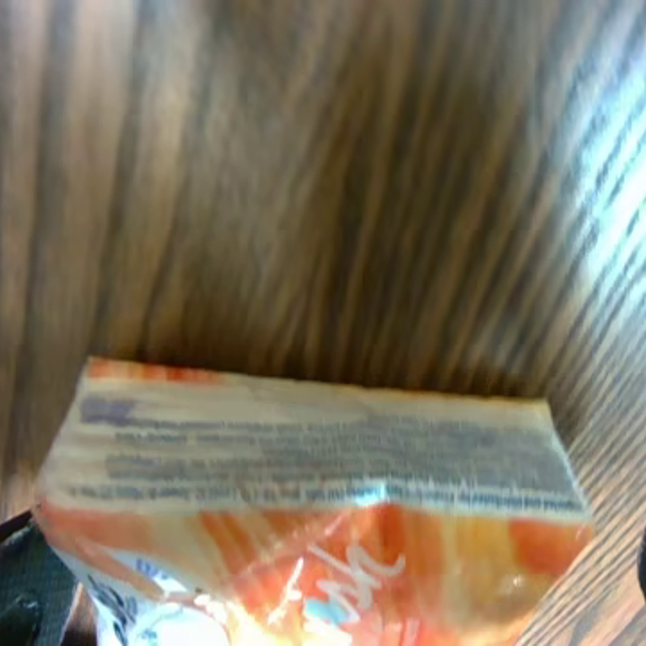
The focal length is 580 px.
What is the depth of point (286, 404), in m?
0.088
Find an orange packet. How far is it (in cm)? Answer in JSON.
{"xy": [273, 510], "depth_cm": 7.1}
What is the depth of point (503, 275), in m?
0.087
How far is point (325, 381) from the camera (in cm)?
9.7
